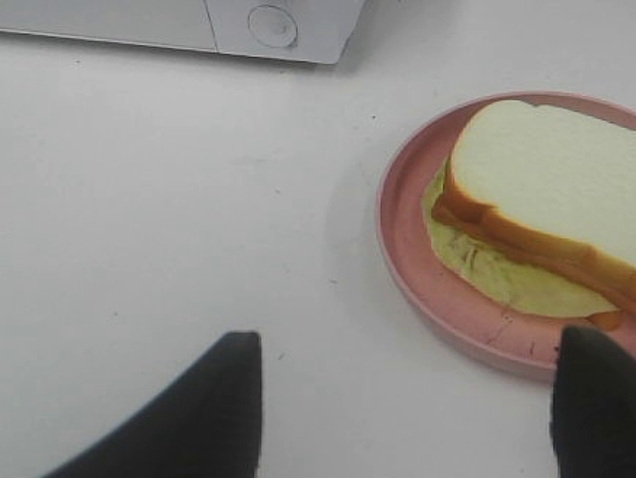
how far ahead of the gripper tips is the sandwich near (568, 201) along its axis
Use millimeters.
264 millimeters.
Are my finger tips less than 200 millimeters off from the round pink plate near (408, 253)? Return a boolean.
False
